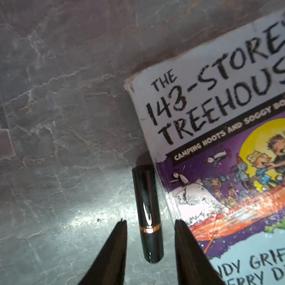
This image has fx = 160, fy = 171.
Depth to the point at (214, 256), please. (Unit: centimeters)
Roughly 13.5 cm.

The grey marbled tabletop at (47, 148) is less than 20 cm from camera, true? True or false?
true

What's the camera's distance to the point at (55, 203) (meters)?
Depth: 0.158 m.

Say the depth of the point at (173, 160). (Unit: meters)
Roughly 0.128 m from the viewpoint.

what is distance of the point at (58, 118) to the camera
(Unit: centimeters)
Roughly 14.9 cm.

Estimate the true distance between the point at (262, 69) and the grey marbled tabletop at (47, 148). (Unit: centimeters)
18.5 cm

